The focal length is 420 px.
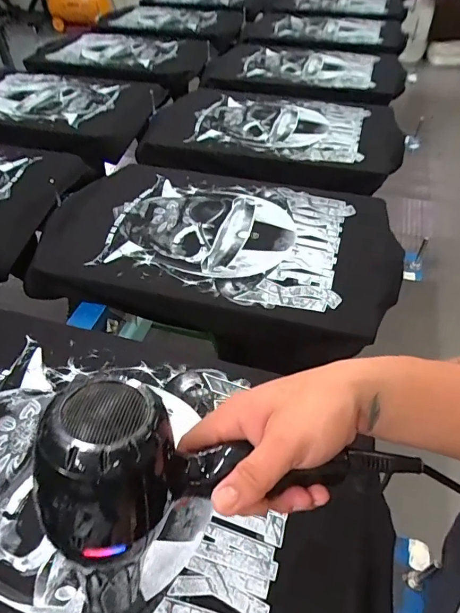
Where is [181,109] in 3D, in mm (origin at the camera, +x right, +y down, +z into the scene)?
(-140, -569, 1220)

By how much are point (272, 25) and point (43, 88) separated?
1.049 metres

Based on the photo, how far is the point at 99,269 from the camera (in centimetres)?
75.9

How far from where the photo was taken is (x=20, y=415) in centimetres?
56.0

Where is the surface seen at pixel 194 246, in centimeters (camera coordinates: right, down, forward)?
(-6.8, -11.4, 79.6)

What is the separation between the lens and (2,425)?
1.801 feet

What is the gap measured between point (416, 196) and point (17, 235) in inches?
95.09

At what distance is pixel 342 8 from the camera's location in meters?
2.042

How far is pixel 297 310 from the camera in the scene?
0.684m

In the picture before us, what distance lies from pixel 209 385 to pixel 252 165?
0.651 meters

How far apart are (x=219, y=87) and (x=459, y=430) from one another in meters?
1.351

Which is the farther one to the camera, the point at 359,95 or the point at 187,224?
the point at 359,95

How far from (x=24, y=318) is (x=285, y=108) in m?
0.940

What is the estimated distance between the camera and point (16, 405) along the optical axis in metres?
0.570

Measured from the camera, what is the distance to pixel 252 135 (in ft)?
3.682

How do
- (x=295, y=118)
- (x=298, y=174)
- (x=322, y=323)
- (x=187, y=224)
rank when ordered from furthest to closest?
(x=295, y=118) > (x=298, y=174) > (x=187, y=224) > (x=322, y=323)

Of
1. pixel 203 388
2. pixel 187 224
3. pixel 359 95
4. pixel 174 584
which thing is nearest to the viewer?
pixel 174 584

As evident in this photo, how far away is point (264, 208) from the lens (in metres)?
0.878

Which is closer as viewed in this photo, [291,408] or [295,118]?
[291,408]

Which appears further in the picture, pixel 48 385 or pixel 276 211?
pixel 276 211

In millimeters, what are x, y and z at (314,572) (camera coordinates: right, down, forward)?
(88, 278, 440)

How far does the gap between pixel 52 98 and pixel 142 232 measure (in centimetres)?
76.2

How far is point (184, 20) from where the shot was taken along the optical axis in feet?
5.965
